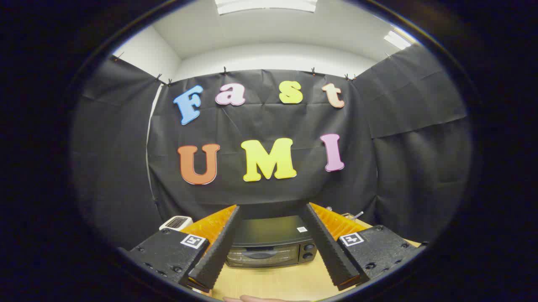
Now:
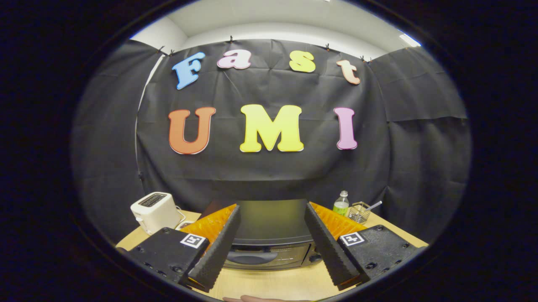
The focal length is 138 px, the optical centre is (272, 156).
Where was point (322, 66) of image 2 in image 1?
[309, 93]
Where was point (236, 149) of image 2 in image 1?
[240, 180]
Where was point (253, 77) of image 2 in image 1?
[249, 113]
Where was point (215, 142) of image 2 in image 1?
[222, 174]
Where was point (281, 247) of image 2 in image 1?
[279, 247]
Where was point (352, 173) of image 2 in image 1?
[341, 190]
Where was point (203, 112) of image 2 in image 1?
[209, 148]
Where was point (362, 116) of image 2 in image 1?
[347, 138]
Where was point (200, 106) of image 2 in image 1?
[205, 142]
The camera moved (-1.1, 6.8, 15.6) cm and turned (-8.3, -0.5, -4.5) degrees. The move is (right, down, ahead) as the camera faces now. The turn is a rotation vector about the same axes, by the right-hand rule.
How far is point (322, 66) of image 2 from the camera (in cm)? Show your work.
Same point in image 1: (309, 93)
Lens distortion: too large to triangulate
Estimated depth: about 75.0 cm
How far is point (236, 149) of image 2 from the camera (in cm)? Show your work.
Same point in image 1: (240, 180)
Lens distortion: small
Without the rotation = (240, 180) rotated by (8.3, 0.5, 4.5) degrees = (241, 157)
Disparity in y = 157 - 149 = 8 px, too small to triangulate
Estimated depth: about 70.4 cm
